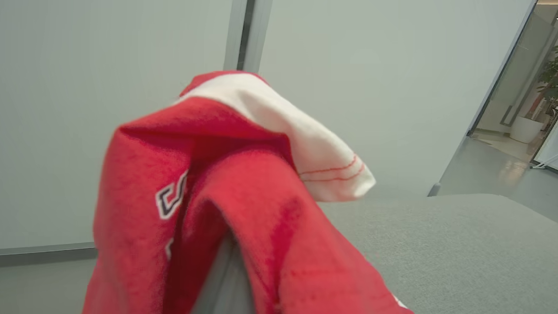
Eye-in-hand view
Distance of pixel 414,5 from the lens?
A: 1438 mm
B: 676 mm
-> B
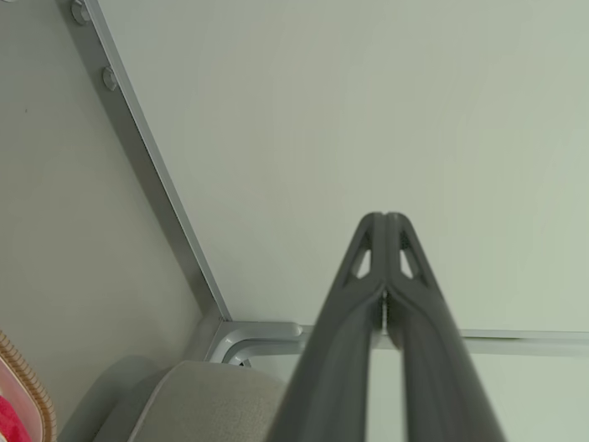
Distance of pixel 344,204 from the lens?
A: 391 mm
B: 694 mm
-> B
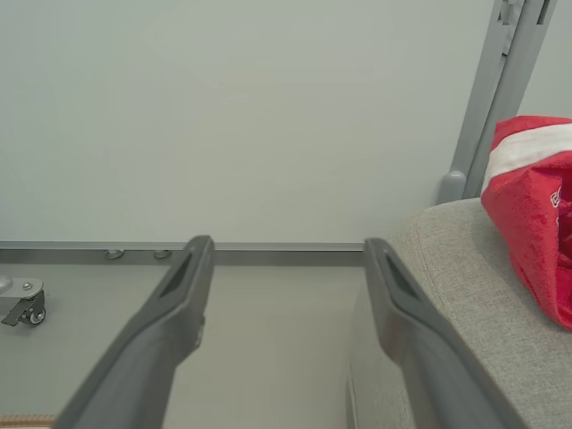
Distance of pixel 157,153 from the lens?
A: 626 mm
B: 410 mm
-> A
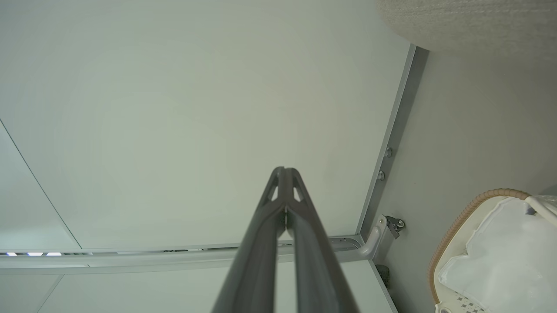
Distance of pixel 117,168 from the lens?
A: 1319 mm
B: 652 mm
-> B
